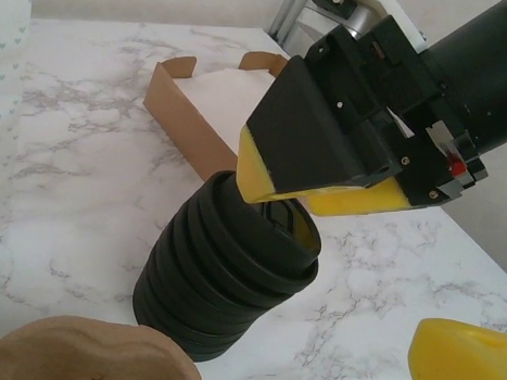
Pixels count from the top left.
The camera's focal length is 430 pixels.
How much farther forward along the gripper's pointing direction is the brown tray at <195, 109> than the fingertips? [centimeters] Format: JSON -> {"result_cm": 34.4}
